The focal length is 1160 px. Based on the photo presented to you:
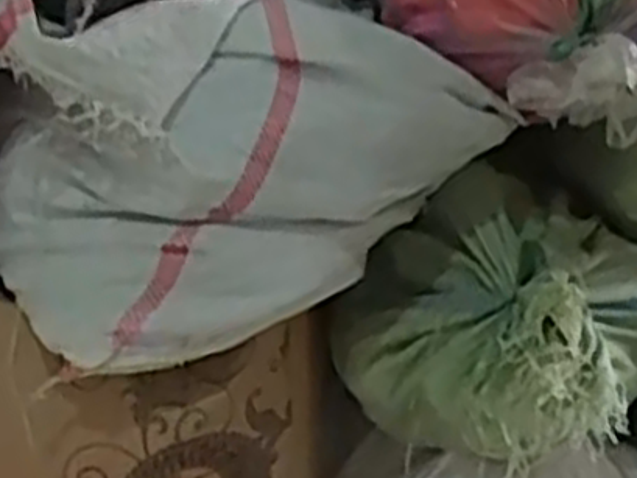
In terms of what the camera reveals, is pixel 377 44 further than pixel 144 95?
Yes

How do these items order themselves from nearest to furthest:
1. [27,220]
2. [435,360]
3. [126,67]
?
[126,67]
[27,220]
[435,360]

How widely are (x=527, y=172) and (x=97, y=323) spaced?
0.411 meters

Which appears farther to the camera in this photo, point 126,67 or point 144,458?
point 144,458

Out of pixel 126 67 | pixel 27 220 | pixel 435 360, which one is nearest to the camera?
pixel 126 67

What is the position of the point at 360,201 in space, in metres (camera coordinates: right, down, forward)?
(0.033, -0.029, 0.903)

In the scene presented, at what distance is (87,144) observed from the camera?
845 mm

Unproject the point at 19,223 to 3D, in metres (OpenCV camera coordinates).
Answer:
(-0.232, -0.012, 0.905)

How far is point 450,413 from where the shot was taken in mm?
1002

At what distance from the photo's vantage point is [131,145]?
834mm

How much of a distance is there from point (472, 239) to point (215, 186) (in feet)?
0.867

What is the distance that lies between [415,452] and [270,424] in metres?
0.198

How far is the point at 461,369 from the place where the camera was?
998 mm

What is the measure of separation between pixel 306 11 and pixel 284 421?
34.7cm

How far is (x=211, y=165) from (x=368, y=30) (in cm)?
17.1

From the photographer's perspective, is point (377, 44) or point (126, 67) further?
point (377, 44)

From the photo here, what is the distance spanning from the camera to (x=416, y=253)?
1.096 meters

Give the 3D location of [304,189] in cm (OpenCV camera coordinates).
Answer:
(-1.1, -3.8, 88.1)

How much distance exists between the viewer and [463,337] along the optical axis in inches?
39.20

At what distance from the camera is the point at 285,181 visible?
87.3 centimetres

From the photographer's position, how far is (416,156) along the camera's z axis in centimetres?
91.7

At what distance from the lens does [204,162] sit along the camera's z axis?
2.790ft

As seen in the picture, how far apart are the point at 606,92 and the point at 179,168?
318 mm
